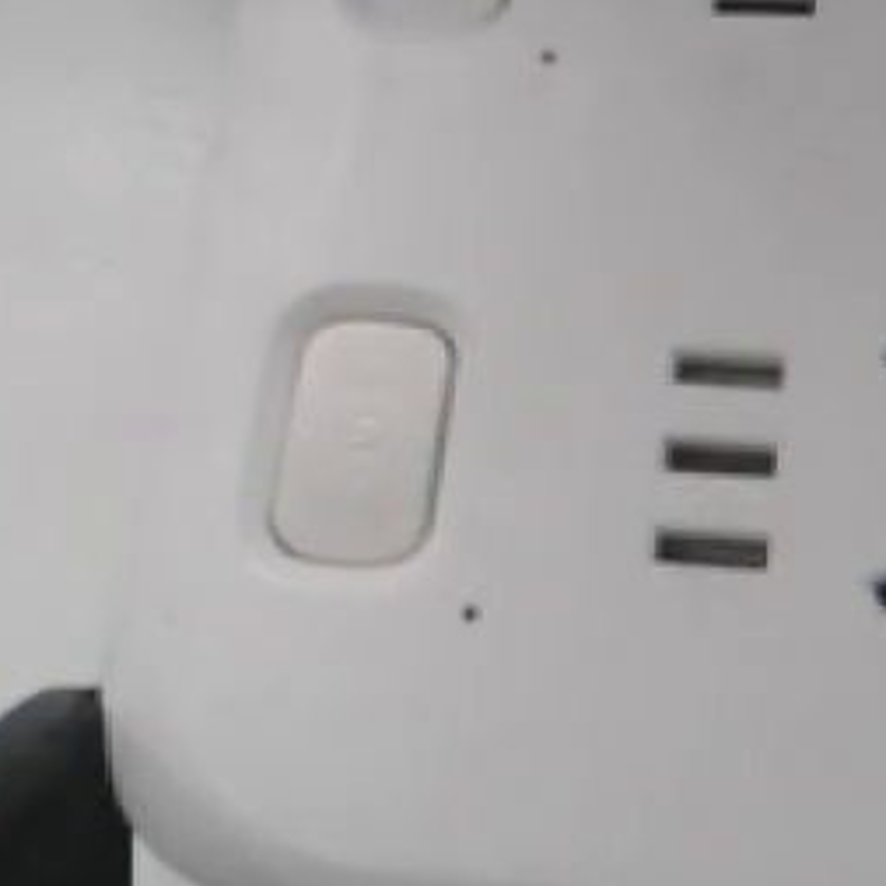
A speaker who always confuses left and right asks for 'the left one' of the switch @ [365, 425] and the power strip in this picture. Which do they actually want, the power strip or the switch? the power strip
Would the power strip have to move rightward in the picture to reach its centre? no
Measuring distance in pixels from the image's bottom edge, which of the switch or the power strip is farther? the switch
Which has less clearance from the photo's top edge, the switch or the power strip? the switch
